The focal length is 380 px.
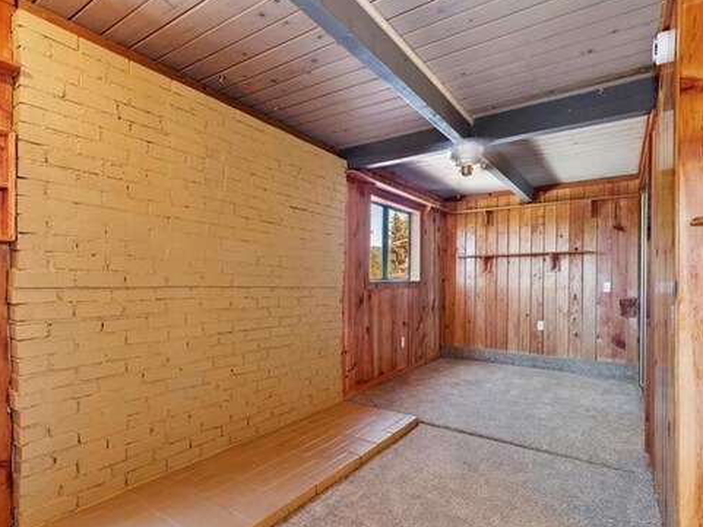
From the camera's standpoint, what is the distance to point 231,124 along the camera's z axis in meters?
2.54

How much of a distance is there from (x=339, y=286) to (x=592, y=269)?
3.24 meters

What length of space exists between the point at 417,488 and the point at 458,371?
2.77 metres

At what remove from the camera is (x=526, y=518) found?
1790 mm

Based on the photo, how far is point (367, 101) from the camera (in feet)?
8.45

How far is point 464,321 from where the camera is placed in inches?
214

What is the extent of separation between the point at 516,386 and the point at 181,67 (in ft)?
13.3

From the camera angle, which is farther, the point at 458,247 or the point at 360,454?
the point at 458,247

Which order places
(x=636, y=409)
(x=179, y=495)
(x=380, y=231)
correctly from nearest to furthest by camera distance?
(x=179, y=495)
(x=636, y=409)
(x=380, y=231)

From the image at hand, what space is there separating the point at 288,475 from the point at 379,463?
586 mm

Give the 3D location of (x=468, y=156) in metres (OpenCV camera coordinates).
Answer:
(0.86, -0.78, 2.82)

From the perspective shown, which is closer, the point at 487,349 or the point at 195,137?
the point at 195,137

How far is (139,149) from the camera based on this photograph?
81.7 inches

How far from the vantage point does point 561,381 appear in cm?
417

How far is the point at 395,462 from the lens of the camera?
2372mm

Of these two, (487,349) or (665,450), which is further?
(487,349)

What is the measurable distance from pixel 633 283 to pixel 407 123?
343 centimetres

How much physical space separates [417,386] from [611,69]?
124 inches

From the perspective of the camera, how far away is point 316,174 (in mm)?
3239

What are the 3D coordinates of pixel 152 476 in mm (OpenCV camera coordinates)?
(-1080, 1167, 2043)

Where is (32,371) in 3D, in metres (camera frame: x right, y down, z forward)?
(-1.38, 0.47, 1.66)

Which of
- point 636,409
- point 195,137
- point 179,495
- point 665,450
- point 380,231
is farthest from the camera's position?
point 380,231

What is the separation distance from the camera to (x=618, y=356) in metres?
4.37
